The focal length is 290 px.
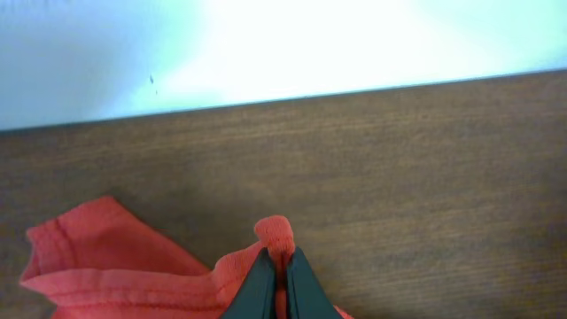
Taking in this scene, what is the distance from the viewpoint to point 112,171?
182 millimetres

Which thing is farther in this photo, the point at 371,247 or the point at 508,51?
the point at 508,51

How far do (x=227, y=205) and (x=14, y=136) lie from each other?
15.5cm

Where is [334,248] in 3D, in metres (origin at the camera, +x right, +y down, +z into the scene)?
(0.028, 0.050, 0.162)

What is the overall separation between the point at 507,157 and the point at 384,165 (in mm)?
77

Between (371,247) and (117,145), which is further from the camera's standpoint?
(117,145)

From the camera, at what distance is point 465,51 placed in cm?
19.2

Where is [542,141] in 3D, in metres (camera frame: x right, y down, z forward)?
(0.164, -0.012, 0.181)

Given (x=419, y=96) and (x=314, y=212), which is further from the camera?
(x=419, y=96)

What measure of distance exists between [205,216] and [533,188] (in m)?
0.197

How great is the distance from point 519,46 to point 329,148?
149 millimetres

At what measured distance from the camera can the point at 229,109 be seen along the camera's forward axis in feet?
0.636

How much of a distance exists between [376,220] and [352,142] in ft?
0.165

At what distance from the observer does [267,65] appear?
0.186 meters

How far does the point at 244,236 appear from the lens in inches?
6.51

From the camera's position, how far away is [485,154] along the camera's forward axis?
0.179 metres

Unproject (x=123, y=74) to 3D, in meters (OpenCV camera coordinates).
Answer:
(-0.102, -0.054, 0.181)

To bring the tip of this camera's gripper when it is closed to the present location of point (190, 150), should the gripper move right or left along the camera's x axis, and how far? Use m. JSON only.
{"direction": "left", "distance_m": 0.060}

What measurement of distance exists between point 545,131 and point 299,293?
0.209 meters

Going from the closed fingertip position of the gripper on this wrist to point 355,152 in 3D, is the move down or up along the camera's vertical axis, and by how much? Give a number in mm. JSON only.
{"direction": "up", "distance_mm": 38}

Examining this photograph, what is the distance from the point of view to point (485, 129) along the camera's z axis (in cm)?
18.4

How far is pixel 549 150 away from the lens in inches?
7.04

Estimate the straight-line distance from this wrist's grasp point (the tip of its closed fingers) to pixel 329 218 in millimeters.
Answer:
77

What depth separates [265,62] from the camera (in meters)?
0.184

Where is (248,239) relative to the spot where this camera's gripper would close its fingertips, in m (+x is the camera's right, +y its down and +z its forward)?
(-0.020, 0.012, 0.069)
